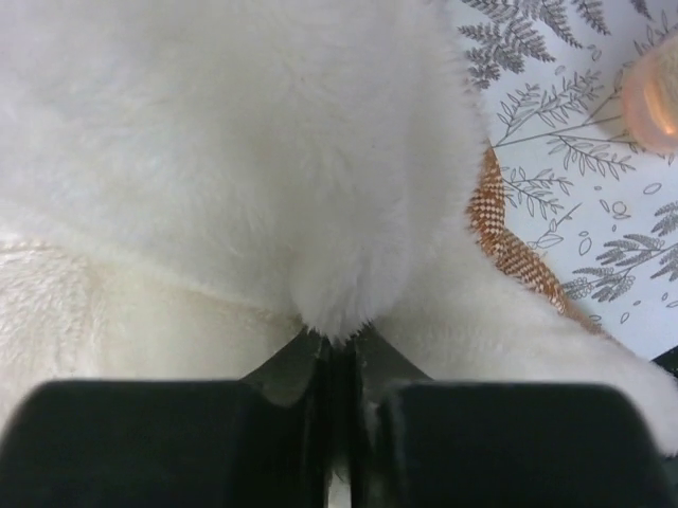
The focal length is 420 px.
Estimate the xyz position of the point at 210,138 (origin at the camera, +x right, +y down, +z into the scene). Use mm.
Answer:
(-53, -48, 166)

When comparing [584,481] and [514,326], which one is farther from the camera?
[514,326]

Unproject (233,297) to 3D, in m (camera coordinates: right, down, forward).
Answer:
(-0.041, 0.015, 0.155)

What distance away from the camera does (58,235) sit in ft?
0.546

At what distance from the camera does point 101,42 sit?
0.179 metres

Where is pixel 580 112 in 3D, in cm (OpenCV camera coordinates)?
(11.3, -7.0, 19.7)

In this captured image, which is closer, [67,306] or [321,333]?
[321,333]

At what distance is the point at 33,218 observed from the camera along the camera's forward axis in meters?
0.166

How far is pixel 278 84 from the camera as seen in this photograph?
16.7cm

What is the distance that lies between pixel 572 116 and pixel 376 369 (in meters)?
0.178

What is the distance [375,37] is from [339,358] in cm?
13.8

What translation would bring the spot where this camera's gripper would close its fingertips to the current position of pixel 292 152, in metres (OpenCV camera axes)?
(-0.018, -0.060, 0.010)

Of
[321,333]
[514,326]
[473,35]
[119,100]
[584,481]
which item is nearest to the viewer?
[584,481]

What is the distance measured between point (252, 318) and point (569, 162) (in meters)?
0.165

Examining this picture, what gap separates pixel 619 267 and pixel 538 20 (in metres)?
0.125

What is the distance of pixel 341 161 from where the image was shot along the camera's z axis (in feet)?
0.510

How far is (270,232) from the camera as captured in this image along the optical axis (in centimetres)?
15.3

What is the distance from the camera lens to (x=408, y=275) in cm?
14.8

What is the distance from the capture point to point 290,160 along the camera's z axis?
0.158m

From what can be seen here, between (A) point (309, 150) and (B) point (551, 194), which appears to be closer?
(A) point (309, 150)

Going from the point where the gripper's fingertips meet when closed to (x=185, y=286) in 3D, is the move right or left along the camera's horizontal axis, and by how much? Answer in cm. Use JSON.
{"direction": "left", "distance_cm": 5.8}

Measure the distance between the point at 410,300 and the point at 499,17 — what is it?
0.151 m

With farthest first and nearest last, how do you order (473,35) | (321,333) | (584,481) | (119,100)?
1. (473,35)
2. (119,100)
3. (321,333)
4. (584,481)

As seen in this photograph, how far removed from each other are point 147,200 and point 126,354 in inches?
2.33

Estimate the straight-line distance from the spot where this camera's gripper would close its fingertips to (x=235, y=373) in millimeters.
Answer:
43

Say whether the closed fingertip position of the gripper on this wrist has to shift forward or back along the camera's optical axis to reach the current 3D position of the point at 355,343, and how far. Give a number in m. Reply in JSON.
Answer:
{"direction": "back", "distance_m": 0.047}

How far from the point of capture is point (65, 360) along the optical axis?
159 mm
